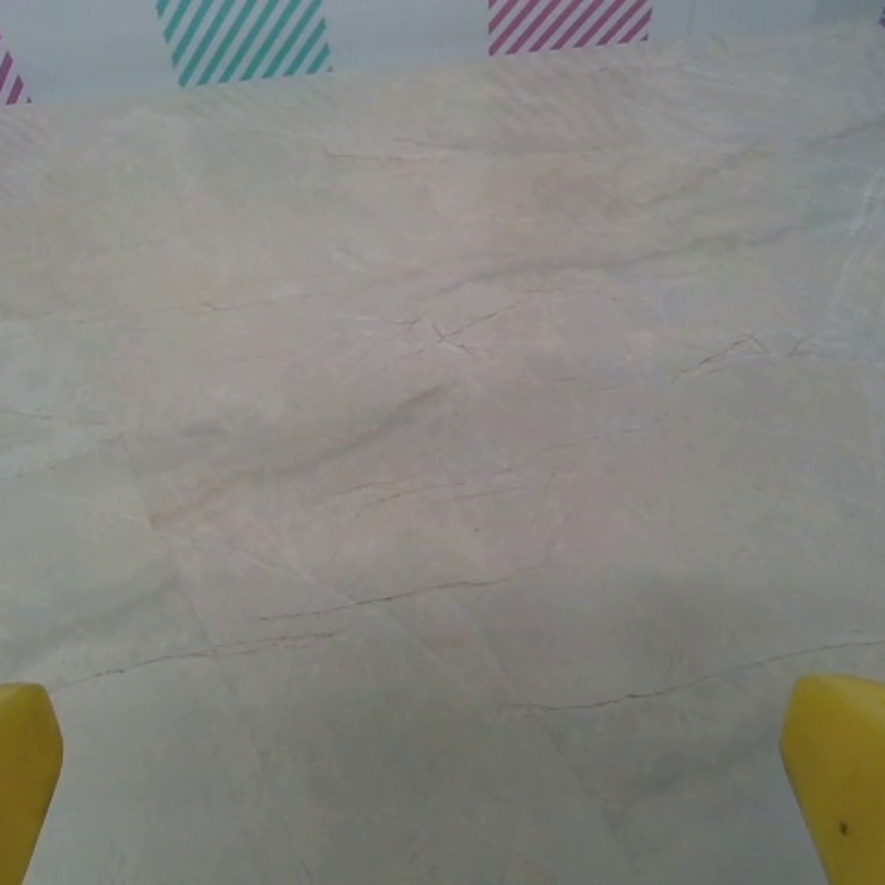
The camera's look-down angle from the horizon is 50 degrees.
